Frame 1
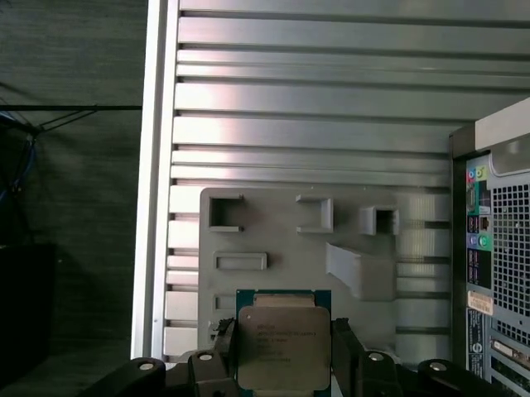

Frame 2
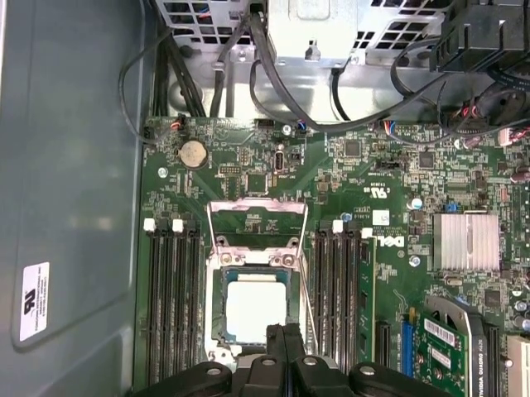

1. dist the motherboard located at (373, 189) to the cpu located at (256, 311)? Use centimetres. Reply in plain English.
Straight line: 12.8 cm.
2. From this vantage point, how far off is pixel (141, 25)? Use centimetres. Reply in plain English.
Pixel (141, 25) sits about 24.8 cm away.
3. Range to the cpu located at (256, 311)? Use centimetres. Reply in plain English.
The cpu located at (256, 311) sits about 23.9 cm away.
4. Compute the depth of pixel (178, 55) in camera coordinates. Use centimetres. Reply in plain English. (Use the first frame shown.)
It's roughly 38.2 cm from the lens.
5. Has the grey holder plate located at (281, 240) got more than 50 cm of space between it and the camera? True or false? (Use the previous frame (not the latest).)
False.
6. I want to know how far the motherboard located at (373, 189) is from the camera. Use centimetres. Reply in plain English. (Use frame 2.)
Close to 25.4 cm.
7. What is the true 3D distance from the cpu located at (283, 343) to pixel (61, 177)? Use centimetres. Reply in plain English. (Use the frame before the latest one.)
Approximately 131.8 cm.
